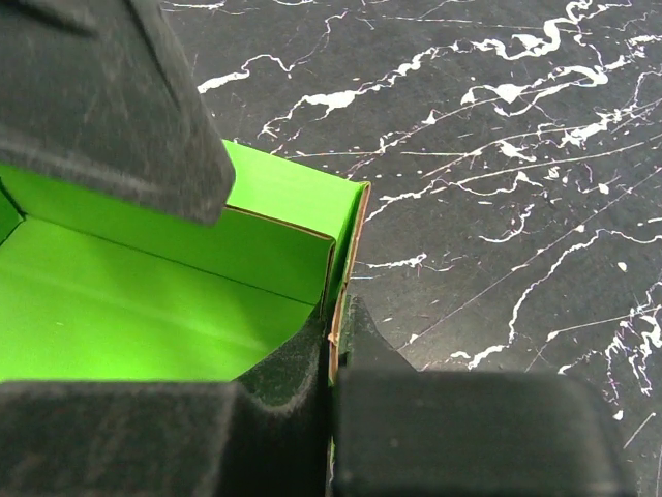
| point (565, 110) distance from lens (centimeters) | 26.3 |
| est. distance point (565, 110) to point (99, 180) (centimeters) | 27.0 |
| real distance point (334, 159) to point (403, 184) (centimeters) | 3.5 |
